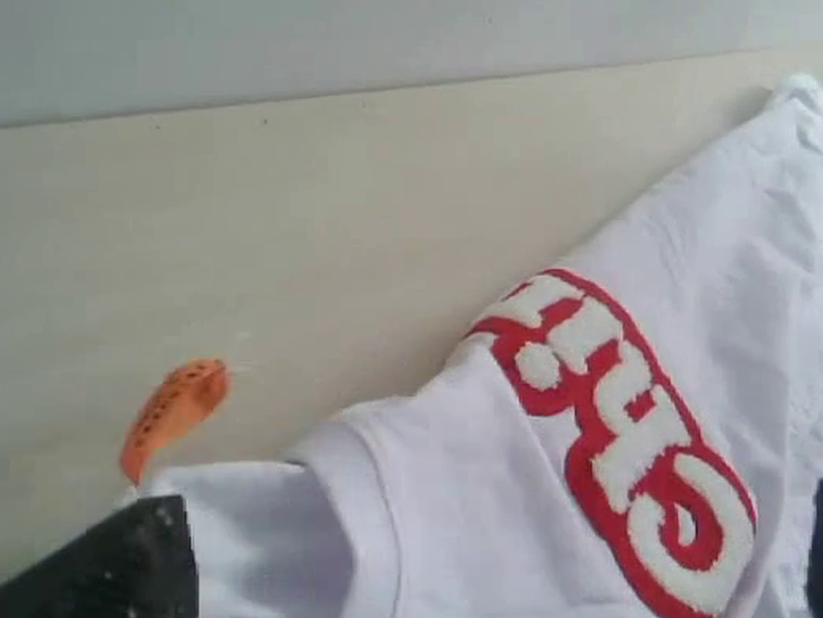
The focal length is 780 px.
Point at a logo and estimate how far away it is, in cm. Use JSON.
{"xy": [672, 510], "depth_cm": 31.1}
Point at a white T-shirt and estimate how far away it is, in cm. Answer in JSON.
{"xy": [542, 553], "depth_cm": 27.2}
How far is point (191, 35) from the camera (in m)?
0.31
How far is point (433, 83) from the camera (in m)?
0.43
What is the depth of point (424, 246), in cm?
36.5
